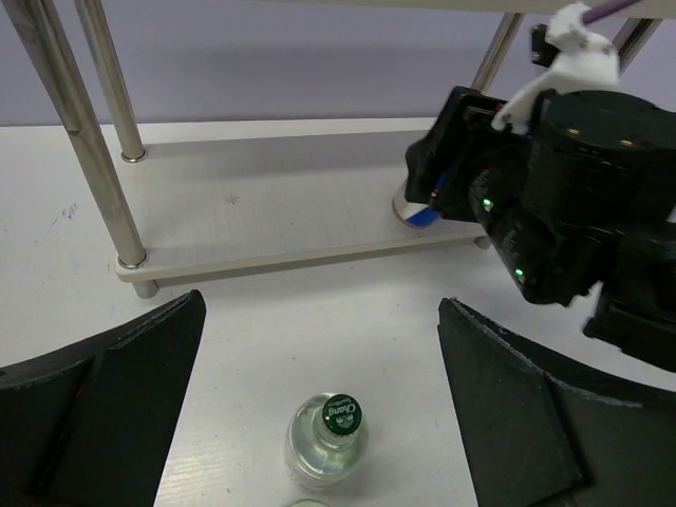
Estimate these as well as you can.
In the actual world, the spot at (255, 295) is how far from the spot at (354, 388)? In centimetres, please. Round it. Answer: Around 16 centimetres.
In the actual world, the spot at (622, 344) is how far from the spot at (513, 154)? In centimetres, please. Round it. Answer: Around 14 centimetres.
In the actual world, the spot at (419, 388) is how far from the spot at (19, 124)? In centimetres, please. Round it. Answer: Around 66 centimetres.
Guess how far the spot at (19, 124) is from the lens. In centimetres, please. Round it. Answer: Around 59 centimetres.
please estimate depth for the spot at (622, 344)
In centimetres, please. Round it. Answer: Around 22 centimetres.
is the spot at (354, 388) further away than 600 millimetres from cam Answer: Nope.
